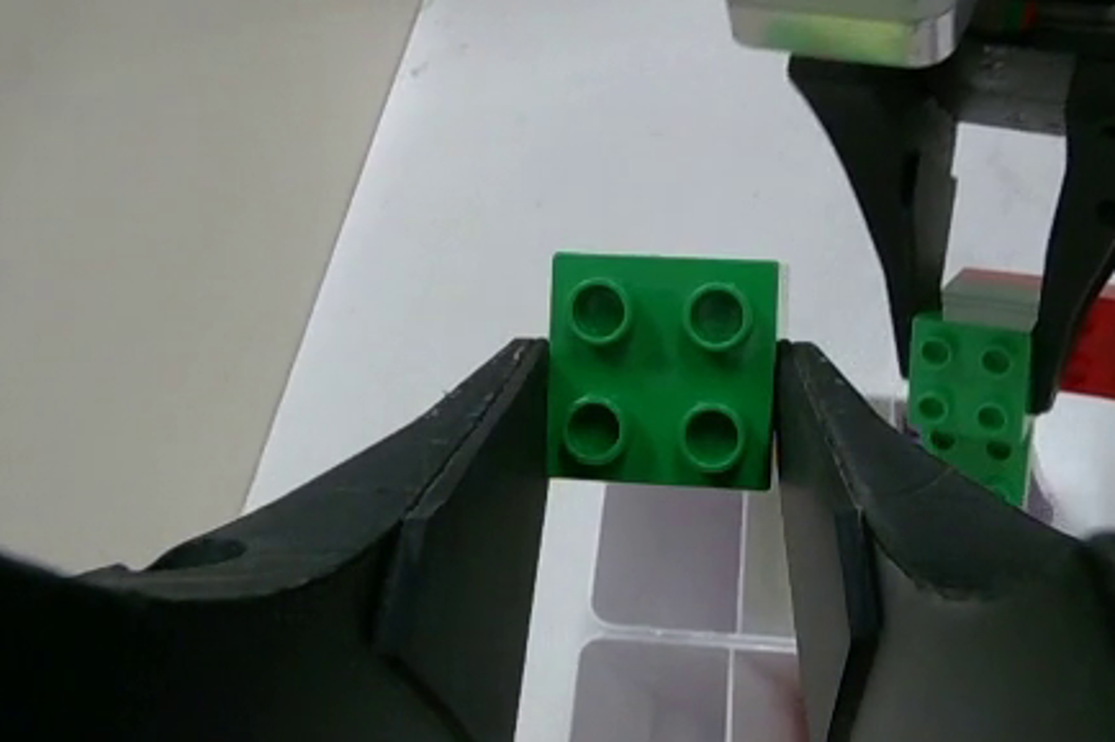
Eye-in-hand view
(1) the depth at the dark green two-by-two brick at (658, 340) (inches)?
Solution: 5.4 in
(2) the dark green two-by-two brick at (658, 340) how wide
Measure in inches.
Solution: 1.2 in
